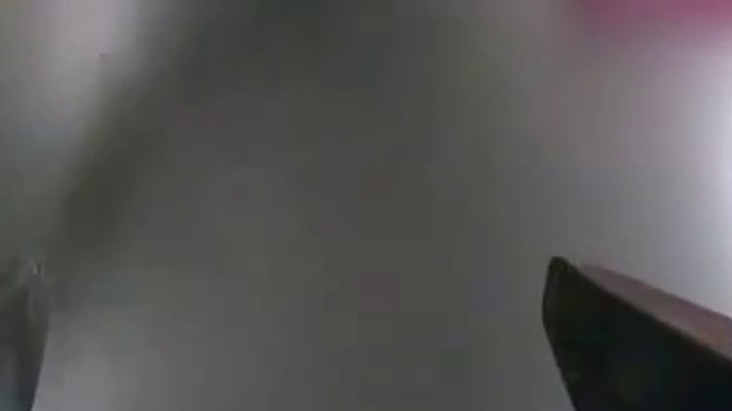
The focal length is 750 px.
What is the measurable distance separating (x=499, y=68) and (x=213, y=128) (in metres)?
0.128

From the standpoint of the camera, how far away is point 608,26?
36.0cm

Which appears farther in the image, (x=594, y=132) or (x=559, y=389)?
(x=594, y=132)

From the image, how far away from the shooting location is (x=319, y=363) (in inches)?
10.04

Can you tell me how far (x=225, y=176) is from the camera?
0.895ft

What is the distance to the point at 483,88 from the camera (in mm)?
324

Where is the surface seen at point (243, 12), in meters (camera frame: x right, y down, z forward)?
(-0.051, -0.080, 0.306)

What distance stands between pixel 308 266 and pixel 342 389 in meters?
0.043

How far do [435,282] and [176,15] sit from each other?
14.6 centimetres

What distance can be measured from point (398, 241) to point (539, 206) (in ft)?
0.201

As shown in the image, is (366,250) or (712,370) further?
(366,250)

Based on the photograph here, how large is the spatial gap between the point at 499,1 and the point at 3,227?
23.4 cm

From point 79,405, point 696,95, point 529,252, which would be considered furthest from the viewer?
point 696,95

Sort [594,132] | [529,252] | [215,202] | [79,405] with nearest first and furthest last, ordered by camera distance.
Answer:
[79,405] < [215,202] < [529,252] < [594,132]

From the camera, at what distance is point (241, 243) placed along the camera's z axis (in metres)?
0.264

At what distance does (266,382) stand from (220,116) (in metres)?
0.101

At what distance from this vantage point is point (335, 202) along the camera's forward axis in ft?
0.924

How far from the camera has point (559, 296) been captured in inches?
4.37

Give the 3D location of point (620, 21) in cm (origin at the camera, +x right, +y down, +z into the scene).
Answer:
(11.4, -8.4, 36.3)

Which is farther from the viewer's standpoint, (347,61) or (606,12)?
(606,12)

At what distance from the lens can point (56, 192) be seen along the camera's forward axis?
25.1cm

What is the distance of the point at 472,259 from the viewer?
288mm

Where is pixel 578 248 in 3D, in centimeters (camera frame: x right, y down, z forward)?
(7.9, 1.6, 30.3)
